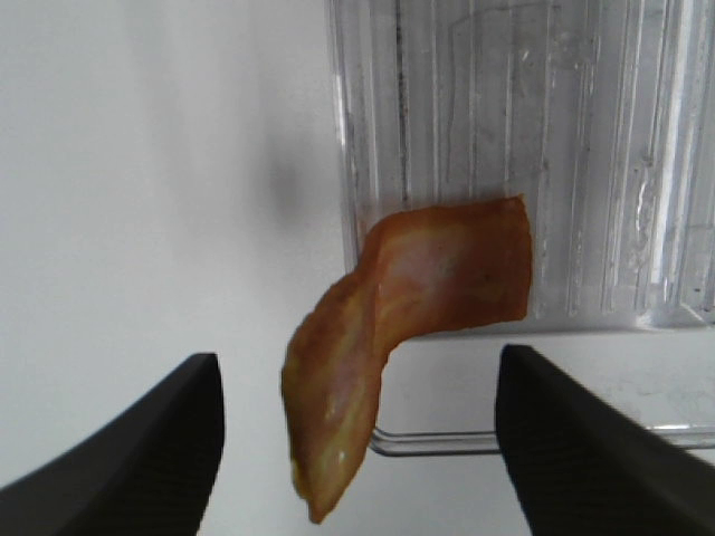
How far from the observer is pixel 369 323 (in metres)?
0.13

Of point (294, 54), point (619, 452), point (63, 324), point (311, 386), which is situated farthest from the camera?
point (63, 324)

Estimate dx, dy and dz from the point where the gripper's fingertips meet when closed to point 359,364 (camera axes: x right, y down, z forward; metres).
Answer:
(0.001, -0.004, 0.005)

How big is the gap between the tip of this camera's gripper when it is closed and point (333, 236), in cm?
7.3

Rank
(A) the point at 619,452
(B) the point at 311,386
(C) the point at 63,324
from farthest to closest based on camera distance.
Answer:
(C) the point at 63,324 → (B) the point at 311,386 → (A) the point at 619,452

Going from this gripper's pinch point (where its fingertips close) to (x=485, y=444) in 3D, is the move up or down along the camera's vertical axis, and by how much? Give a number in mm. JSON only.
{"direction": "down", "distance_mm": 44}

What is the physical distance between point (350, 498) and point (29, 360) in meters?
0.13

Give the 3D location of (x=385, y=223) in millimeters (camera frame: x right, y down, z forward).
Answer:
(10, -6, 174)

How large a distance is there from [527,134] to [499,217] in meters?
0.03

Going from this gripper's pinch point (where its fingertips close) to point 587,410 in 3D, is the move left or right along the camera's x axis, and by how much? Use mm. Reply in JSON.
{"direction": "right", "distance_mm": 37}

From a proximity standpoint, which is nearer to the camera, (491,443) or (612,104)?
(612,104)

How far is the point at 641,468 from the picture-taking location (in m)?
0.07

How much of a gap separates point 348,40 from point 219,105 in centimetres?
4.5

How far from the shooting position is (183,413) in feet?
0.31

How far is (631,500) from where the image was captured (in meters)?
0.07

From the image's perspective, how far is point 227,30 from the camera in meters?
0.17

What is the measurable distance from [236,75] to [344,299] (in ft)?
0.29

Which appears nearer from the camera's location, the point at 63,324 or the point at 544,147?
the point at 544,147

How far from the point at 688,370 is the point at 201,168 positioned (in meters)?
0.18

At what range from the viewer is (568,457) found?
0.287ft

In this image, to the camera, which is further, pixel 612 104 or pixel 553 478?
pixel 612 104

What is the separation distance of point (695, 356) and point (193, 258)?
0.585 ft

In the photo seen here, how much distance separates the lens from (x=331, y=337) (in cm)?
11.1

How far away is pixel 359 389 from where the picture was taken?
12.6 centimetres

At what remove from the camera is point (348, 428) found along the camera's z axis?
0.12m

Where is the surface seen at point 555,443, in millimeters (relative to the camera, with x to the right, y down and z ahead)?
(33, 33, 92)

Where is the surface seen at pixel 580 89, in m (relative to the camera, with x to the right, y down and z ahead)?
(0.068, -0.047, 0.168)
